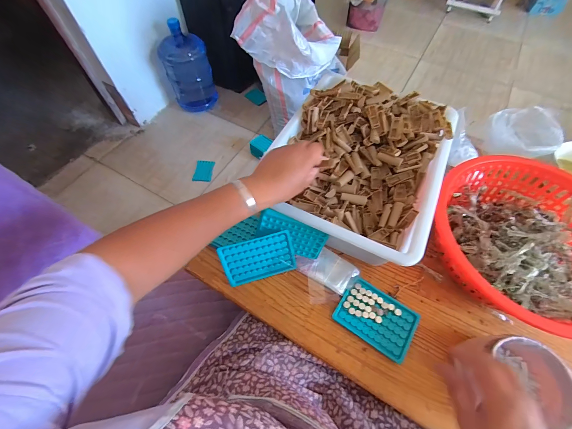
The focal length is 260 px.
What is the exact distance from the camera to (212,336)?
1.814 feet

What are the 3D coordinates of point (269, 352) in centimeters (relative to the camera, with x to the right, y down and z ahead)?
(-2.9, 24.7, 45.7)

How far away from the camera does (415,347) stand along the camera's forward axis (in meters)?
0.44

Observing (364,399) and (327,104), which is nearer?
(364,399)

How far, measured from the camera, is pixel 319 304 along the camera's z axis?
0.48m

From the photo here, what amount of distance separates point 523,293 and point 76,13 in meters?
1.51

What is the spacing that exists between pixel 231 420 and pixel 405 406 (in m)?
0.32

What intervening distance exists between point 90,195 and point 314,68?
1111 millimetres

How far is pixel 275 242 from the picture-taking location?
477mm

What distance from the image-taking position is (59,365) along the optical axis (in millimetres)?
191

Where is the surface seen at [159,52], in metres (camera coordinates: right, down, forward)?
(-0.590, -0.758, 1.196)

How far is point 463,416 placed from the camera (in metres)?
0.26

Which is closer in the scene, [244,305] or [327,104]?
[244,305]

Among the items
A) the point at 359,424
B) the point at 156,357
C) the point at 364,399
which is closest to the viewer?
the point at 359,424

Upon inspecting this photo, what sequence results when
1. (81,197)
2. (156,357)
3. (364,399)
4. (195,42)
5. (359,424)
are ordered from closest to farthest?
(359,424) → (364,399) → (156,357) → (81,197) → (195,42)

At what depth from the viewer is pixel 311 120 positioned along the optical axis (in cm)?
54.2

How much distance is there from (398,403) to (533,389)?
0.21 metres

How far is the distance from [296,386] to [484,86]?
2025mm

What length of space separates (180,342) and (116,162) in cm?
108.8

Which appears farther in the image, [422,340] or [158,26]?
[158,26]

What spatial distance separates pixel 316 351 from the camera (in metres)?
0.45

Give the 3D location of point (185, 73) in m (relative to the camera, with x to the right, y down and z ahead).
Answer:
(-0.513, -0.725, 1.315)

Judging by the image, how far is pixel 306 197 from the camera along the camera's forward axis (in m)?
0.49
